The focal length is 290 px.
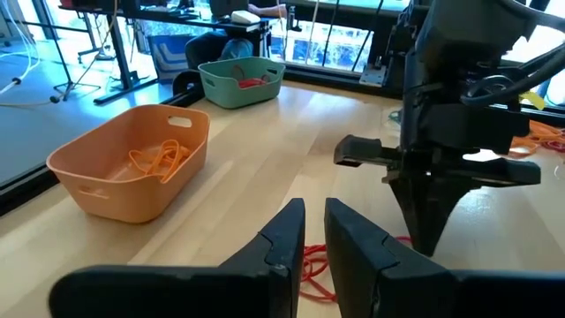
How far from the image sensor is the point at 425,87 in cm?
23.0

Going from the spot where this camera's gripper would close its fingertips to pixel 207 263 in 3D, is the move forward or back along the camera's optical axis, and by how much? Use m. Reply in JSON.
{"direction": "forward", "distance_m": 0.128}

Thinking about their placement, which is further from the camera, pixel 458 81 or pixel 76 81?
pixel 76 81

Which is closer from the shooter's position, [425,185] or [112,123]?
[425,185]

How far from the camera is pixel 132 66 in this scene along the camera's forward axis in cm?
280.0

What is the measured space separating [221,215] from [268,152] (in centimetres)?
13.5

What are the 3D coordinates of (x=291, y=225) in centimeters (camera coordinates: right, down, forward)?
(0.2, 1.8, 8.0)

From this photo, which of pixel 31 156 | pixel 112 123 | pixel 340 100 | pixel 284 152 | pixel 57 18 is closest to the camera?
pixel 112 123

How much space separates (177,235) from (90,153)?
12.9cm

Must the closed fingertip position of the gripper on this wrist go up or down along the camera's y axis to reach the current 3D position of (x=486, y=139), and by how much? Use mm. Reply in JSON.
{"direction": "up", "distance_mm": 35}

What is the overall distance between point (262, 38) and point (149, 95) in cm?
119.3

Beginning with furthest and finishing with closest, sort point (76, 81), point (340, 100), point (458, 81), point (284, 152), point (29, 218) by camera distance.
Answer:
point (76, 81), point (340, 100), point (284, 152), point (29, 218), point (458, 81)

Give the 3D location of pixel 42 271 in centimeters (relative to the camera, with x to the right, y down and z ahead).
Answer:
(-18.9, 8.6, 22.1)

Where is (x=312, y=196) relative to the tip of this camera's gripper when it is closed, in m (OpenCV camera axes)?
(0.021, 0.020, 0.213)

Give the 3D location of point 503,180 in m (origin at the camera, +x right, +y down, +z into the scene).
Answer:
(0.184, 0.016, 0.238)

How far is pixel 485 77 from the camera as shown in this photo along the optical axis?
22.1 centimetres

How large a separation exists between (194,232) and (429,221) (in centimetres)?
21.0

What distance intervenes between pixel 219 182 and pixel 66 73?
3195 millimetres

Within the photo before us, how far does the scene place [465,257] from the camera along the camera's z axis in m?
0.263

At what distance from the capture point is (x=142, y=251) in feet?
0.801

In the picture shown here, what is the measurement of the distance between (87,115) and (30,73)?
1.325 meters

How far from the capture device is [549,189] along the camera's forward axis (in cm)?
36.6

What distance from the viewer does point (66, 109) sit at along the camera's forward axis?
7.296 ft

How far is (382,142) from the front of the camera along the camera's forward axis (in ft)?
1.452

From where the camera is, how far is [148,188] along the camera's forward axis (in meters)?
0.246

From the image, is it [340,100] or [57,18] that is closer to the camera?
[340,100]

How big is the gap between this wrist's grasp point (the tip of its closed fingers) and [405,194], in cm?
17.8
